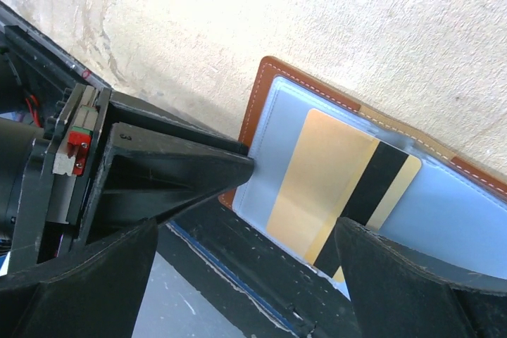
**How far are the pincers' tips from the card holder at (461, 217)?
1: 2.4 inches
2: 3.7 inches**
2

